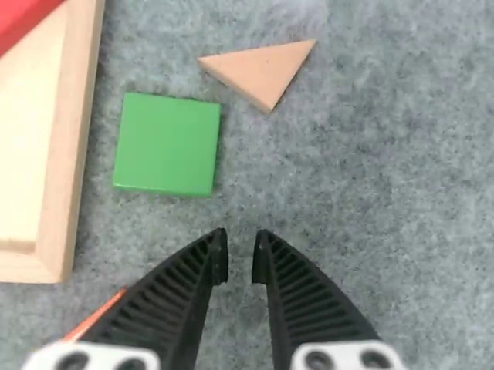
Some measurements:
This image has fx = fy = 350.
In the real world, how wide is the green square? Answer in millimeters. 34
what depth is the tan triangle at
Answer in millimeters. 130
